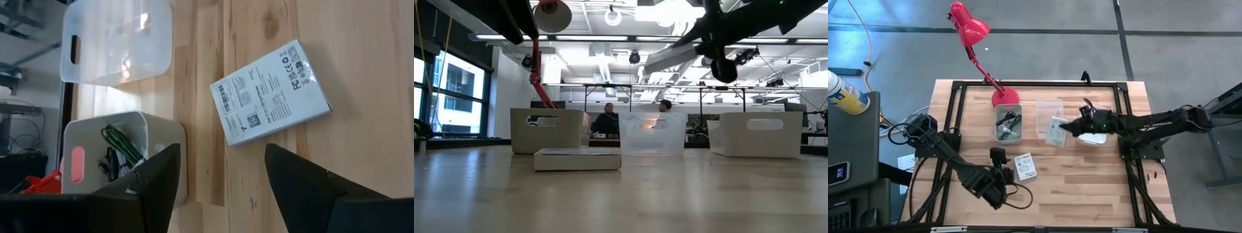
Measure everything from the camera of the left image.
- approach-axis distance from the fingertips to the box at [272, 90]: 13.2 cm
- hand lateral shift for the box at [272, 90]: right 5.9 cm
- the box at [272, 90] up/down offset (gripper frame): up 0.6 cm
